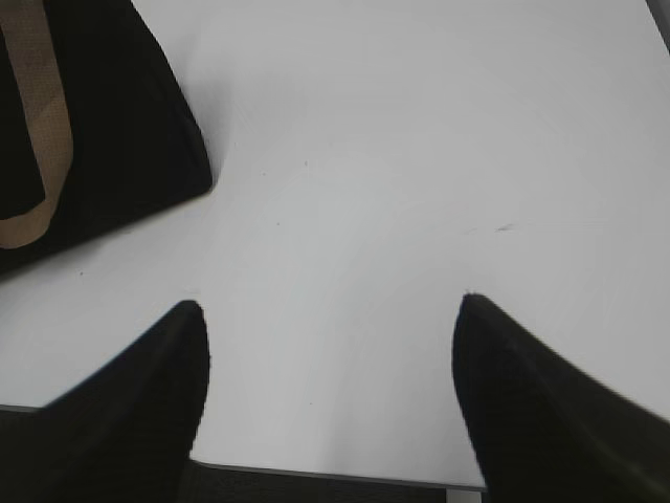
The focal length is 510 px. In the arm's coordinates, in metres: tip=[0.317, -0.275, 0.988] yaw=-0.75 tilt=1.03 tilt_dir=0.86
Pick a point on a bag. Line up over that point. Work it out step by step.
Bag: pixel (116, 126)
Going straight down, the gripper lands at: (355, 484)
Gap right in the image: about -0.144 m
Gap up in the image: about 0.201 m
Image right, in the arm's axes = (cos(yaw), sin(yaw)) = (cos(-0.75), sin(-0.75)) = (0.732, -0.682)
Image up, in the arm's axes = (-sin(yaw), cos(yaw)) = (0.682, 0.732)
Move = gap right * image right + gap up * image up = -0.144 * (0.732, -0.682) + 0.201 * (0.682, 0.732) = (0.032, 0.245) m
Goal = tip + move = (0.317, -0.275) + (0.032, 0.245) = (0.349, -0.030) m
Length of the move = sqrt(0.032^2 + 0.245^2) = 0.247 m
Already lined up (within 0.02 m)? 0.247 >= 0.02, so no
